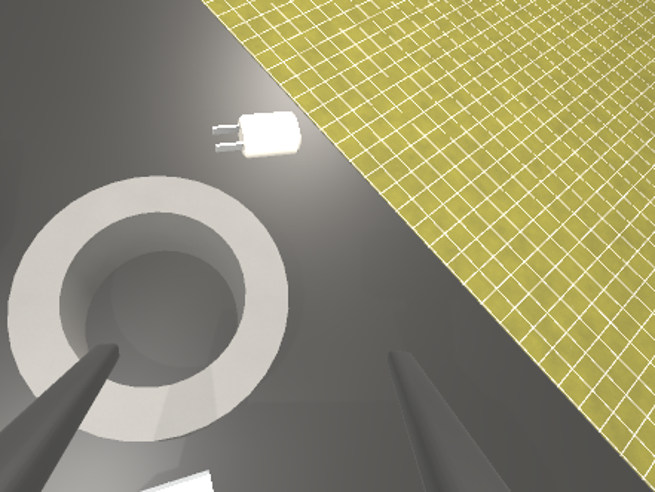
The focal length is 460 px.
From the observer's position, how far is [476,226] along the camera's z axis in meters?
1.10

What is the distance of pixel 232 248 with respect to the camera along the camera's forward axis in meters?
0.21

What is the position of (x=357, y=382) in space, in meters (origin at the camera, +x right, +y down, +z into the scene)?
(0.014, 0.070, 0.248)

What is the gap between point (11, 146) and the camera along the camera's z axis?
0.25 meters

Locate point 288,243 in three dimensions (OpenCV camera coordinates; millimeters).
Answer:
(-24, -2, 268)

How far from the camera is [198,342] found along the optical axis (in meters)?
0.23

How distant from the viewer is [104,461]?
8.05 inches

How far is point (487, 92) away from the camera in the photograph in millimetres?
1280

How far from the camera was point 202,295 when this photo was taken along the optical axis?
24.4cm

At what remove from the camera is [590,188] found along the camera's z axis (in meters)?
1.23
